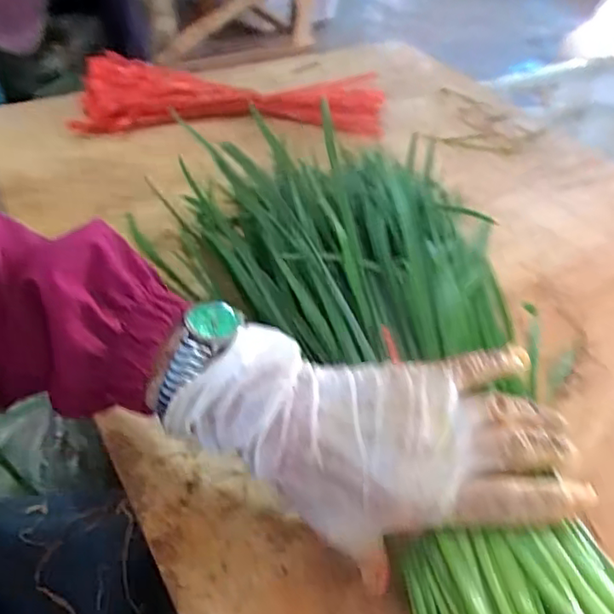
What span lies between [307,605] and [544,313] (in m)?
0.286

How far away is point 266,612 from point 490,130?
60.1cm

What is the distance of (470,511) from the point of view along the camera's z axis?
0.859 feet

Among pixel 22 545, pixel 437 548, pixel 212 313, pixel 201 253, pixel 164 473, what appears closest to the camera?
pixel 437 548

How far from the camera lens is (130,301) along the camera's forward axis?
28.7 cm

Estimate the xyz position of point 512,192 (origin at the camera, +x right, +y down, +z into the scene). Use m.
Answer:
(0.209, -0.117, 0.621)

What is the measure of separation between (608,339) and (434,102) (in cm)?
40.0

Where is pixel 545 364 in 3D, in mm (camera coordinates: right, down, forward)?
(172, 41, 443)

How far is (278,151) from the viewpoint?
54.2cm

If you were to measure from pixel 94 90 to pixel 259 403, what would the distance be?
0.561m

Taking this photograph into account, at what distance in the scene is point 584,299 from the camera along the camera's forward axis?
19.95 inches

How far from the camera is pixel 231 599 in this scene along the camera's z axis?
12.59 inches

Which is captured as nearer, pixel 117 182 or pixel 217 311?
pixel 217 311

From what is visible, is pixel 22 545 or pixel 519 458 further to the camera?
pixel 22 545

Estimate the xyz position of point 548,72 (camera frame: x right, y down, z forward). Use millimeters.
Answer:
(408, -397, 1033)

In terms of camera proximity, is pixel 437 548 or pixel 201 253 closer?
pixel 437 548

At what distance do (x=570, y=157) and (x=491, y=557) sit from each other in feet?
1.774

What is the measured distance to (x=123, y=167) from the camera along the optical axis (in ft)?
2.005

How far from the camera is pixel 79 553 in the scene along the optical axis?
1.414ft

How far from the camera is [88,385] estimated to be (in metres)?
0.279

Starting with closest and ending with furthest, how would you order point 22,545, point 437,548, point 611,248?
point 437,548 < point 22,545 < point 611,248

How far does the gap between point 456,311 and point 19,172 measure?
19.04 inches

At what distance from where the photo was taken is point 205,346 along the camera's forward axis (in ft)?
0.919
